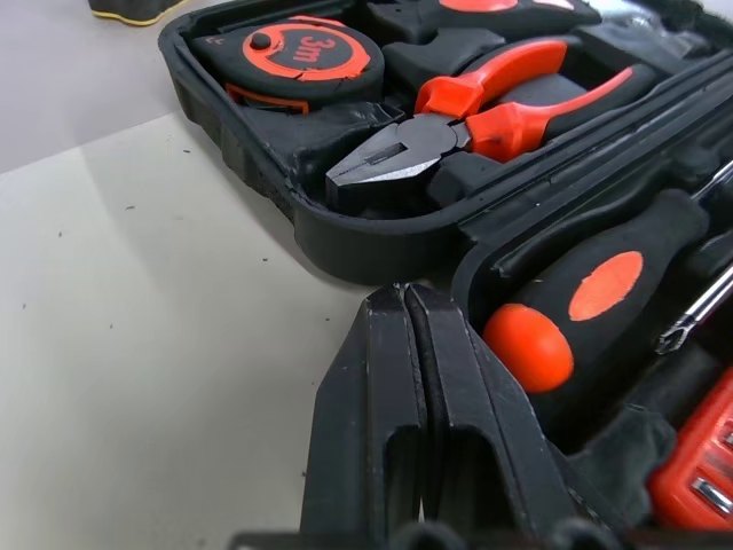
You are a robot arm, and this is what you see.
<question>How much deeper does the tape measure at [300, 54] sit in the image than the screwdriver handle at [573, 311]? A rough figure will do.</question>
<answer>52mm</answer>
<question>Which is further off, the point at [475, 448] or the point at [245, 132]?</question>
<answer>the point at [245, 132]</answer>
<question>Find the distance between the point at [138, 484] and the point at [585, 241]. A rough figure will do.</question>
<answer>119mm</answer>
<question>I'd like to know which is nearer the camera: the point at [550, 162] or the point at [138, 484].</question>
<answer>the point at [138, 484]</answer>
